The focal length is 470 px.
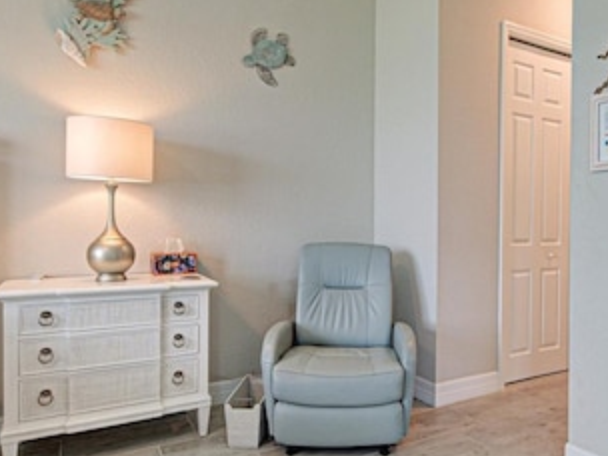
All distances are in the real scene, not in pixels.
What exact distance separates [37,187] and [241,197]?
3.30 ft

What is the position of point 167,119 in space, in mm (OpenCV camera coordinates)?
(-713, -577, 2723)

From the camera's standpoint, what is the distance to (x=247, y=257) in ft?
9.52

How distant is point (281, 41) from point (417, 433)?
2.39m

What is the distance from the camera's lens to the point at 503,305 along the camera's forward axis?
2866 millimetres

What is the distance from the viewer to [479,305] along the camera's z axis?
9.25 feet

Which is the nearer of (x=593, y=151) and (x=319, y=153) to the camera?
(x=593, y=151)

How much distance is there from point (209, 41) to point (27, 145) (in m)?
1.09

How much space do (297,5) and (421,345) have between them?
2.23 m

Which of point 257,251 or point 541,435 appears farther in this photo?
point 257,251

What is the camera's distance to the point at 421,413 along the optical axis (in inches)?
102

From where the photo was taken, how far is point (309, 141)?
3077 millimetres

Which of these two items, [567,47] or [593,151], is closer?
[593,151]

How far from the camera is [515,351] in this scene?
2938mm

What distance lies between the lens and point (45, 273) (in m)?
2.49

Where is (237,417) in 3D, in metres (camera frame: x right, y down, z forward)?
(-0.30, 0.90, 2.23)

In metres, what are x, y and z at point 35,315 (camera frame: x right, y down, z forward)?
(-1.08, 0.37, 2.07)

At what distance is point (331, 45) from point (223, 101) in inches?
32.8

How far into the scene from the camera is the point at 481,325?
9.27ft

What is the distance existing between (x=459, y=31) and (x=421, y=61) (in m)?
0.27

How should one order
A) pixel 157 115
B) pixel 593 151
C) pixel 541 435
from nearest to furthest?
pixel 593 151, pixel 541 435, pixel 157 115

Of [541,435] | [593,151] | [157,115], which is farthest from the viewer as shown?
[157,115]

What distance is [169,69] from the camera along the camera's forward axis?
2.74 m
